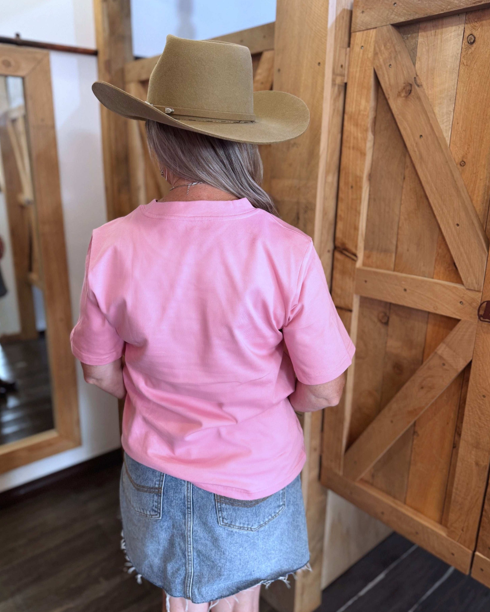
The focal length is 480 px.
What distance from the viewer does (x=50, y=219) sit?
217 cm

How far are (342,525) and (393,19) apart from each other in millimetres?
1717

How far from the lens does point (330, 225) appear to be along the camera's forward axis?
144 centimetres

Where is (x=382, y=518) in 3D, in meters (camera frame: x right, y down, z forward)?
(0.44, 0.67, 1.53)

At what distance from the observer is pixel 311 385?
3.49 feet

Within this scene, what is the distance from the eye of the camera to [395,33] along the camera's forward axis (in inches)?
47.7

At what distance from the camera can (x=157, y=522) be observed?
43.4 inches

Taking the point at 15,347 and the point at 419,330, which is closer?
the point at 419,330

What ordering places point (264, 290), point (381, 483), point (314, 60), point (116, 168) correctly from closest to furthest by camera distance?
point (264, 290), point (314, 60), point (381, 483), point (116, 168)

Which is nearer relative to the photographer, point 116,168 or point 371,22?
point 371,22

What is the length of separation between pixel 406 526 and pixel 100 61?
7.15 ft

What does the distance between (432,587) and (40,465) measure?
6.08ft

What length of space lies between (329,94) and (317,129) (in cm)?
9

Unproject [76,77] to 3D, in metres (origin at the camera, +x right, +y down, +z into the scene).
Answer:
(-0.74, -1.00, 2.11)

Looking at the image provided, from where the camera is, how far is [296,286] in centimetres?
91

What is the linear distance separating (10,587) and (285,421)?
4.89 feet

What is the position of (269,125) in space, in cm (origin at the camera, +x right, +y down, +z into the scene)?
(5, -38, 101)

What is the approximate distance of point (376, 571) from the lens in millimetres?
1988

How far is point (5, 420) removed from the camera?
2.43m

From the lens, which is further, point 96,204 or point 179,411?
point 96,204

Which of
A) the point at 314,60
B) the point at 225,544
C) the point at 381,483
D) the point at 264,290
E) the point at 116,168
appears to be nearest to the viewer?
the point at 264,290

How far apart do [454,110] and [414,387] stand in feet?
2.37

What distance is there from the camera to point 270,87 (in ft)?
4.87
